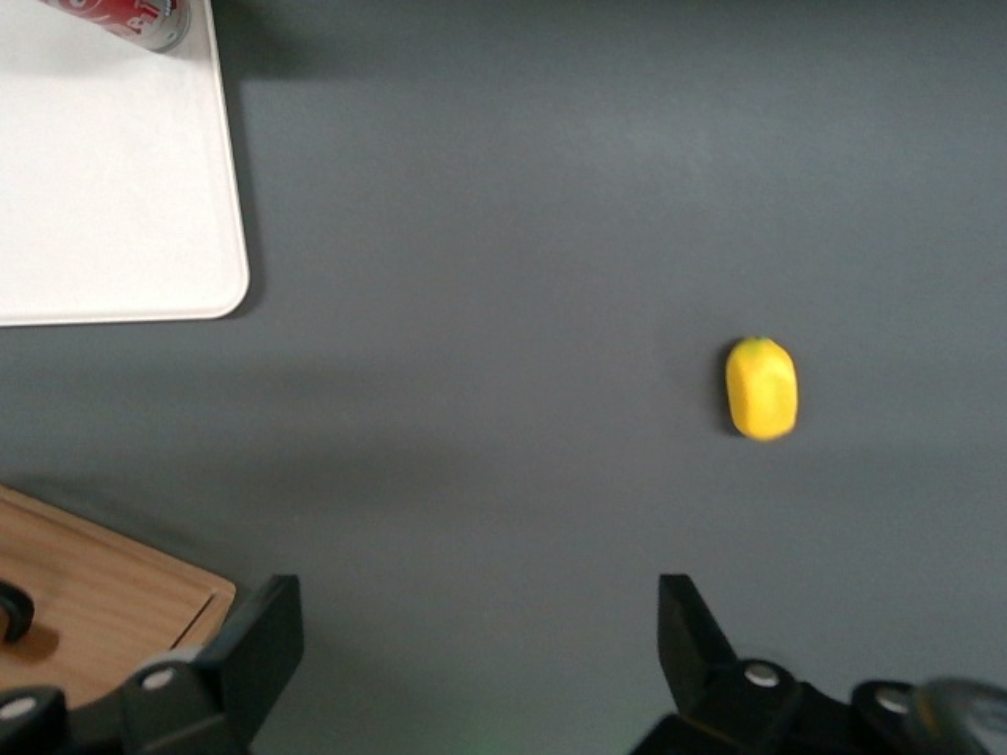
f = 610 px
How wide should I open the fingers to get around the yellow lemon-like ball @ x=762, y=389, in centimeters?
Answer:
About 5.2 centimeters, judging by the image.
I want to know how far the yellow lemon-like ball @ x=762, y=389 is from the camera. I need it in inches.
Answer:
17.7 inches from the camera.
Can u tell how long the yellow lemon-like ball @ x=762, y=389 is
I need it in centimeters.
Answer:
Somewhere around 8.0 centimeters.
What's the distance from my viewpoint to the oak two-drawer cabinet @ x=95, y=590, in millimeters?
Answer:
About 448 millimeters from the camera.
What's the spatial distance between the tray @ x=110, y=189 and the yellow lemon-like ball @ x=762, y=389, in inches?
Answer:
Around 19.6 inches.
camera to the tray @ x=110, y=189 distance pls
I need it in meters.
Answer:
The depth is 0.436 meters.
